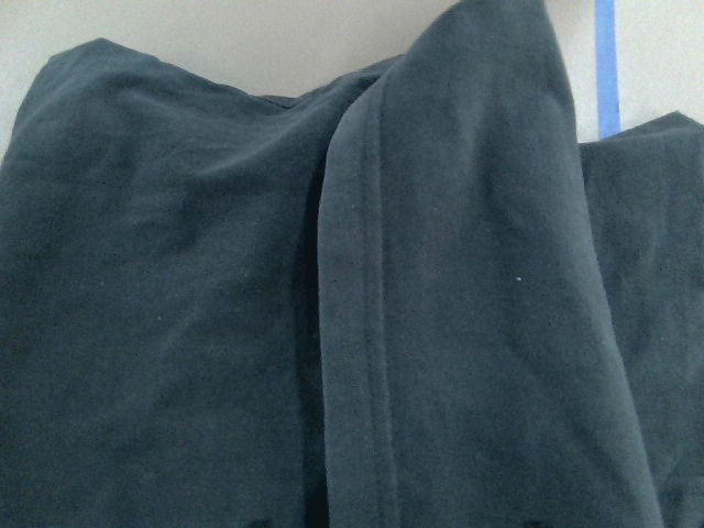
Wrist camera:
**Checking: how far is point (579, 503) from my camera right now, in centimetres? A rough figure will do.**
15 cm.

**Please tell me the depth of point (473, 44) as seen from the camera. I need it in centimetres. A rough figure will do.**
16 cm.

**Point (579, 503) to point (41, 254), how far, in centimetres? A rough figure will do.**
21 cm.

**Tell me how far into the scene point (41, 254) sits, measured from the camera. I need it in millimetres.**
198 mm.

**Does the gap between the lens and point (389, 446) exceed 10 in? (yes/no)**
No.

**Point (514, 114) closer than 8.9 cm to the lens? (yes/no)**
No.

